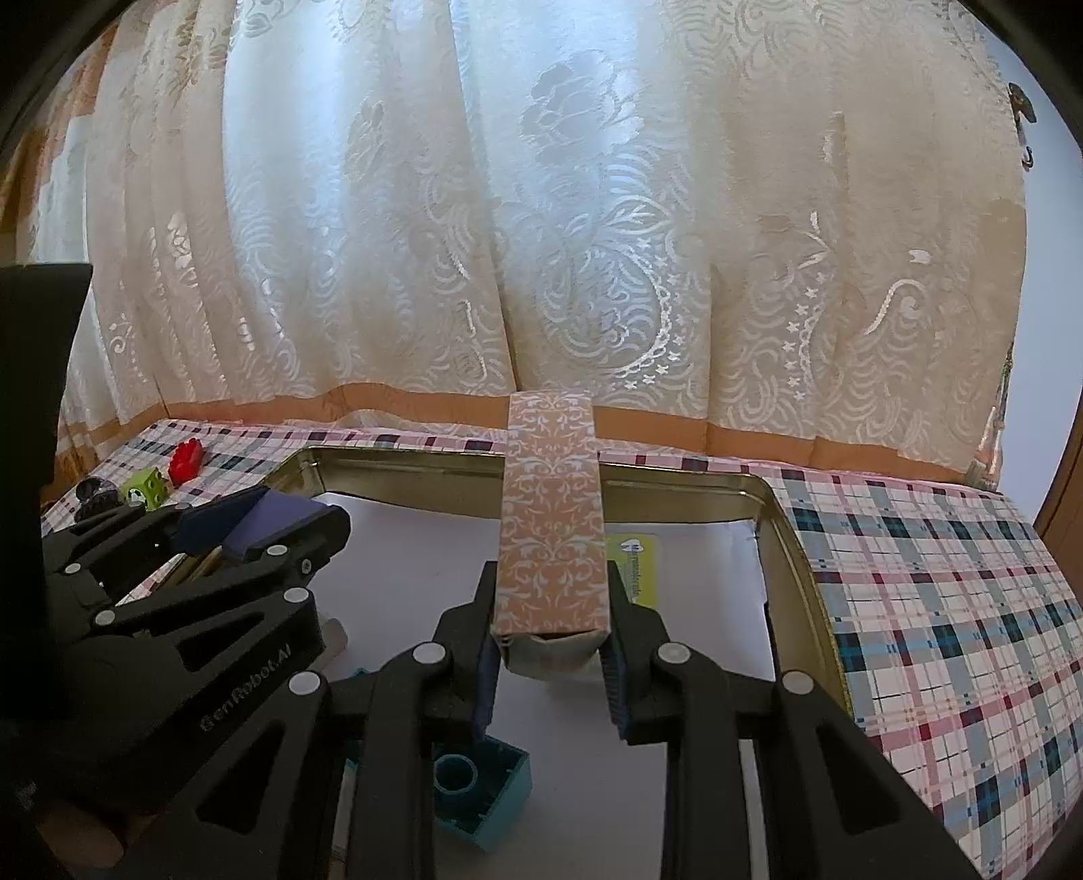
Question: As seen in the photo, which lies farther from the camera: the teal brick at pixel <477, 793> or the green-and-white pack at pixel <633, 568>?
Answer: The green-and-white pack.

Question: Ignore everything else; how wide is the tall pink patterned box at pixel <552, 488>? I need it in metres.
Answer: About 0.025 m.

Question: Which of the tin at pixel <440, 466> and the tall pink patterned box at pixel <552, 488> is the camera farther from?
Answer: The tin.

